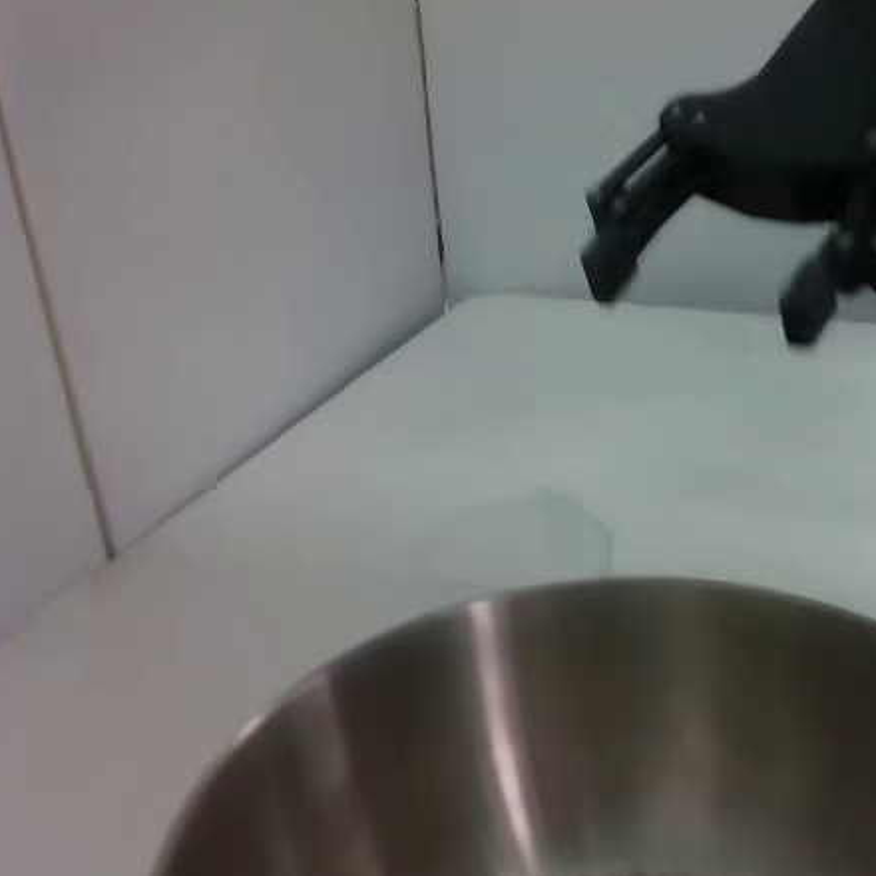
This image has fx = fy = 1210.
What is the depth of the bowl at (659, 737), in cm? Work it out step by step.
True size ≈ 9.1 cm
Edges: (649, 578), (649, 873)
Apparent size = 873 - 578 = 295 px
Distance from the camera = focal length * true size / apparent size = 1210 * 9.1 / 295 = 37.3 cm
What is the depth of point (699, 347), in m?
0.783
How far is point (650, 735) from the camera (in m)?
0.378
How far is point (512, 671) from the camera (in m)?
0.373
